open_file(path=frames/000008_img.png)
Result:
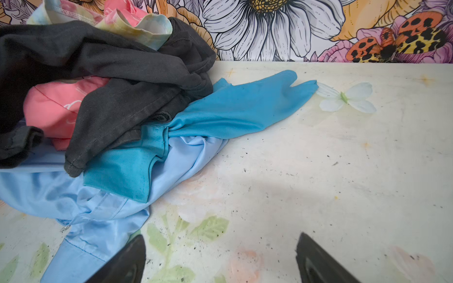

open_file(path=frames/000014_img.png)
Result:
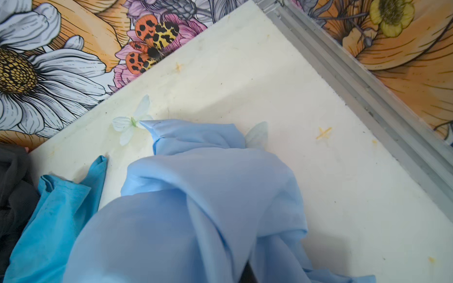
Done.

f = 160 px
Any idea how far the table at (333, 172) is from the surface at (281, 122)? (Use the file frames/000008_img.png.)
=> 11.2 centimeters
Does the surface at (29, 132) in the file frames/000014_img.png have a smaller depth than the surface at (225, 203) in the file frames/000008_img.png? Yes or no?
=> No
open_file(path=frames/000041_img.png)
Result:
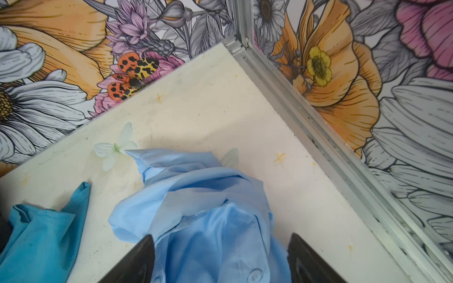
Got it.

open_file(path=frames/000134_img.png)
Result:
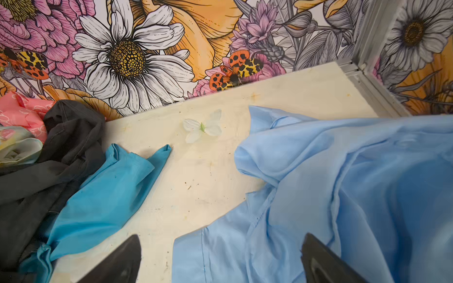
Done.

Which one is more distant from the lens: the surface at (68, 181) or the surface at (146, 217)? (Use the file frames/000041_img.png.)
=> The surface at (68, 181)
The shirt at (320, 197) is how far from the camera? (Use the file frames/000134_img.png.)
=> 14.7 centimeters
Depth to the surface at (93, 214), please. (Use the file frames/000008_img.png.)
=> 20.6 centimeters
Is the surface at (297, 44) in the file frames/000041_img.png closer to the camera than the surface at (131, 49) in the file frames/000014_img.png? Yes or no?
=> Yes
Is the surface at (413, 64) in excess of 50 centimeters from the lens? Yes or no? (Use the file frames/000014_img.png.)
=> No
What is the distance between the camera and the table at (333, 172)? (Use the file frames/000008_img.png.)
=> 24.1 centimeters
